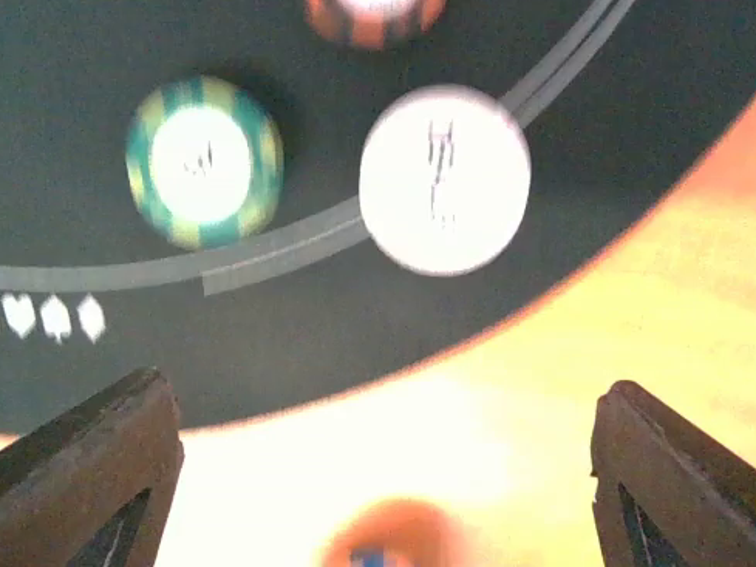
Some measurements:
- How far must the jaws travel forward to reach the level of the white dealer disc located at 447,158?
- I'd say 0.085 meters.
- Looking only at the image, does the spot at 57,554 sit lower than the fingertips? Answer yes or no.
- Yes.
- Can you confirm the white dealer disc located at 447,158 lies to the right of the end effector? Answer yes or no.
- Yes
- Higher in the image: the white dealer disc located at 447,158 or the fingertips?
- In the image, the white dealer disc located at 447,158 appears higher than the fingertips.
